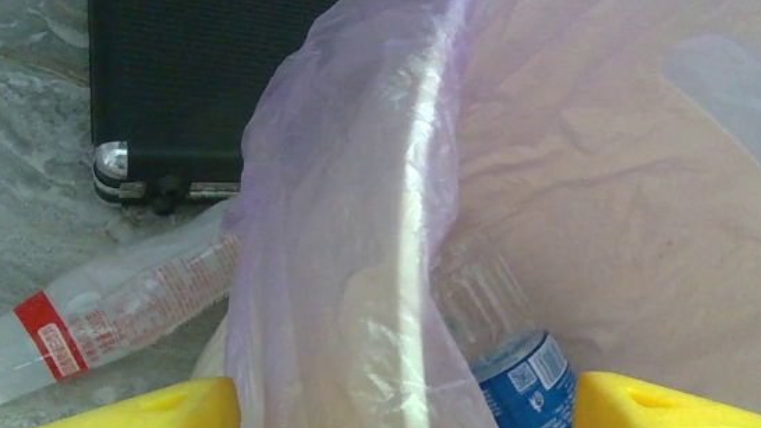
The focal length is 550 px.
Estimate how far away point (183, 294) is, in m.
0.305
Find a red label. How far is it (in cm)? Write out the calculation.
Position in the image: (41, 318)
Endpoints: (27, 299), (74, 374)
Span in the image = sqrt((74 - 27)^2 + (374 - 299)^2) = 89 px
Actual span ≈ 4.5 cm
Distance = focal length * actual span / span in the image = 550 * 4.5 / 89 = 27.8 cm
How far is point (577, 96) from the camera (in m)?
0.235
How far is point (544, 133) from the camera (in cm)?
25.5
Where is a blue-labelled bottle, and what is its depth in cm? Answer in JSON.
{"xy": [520, 367], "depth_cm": 28.2}
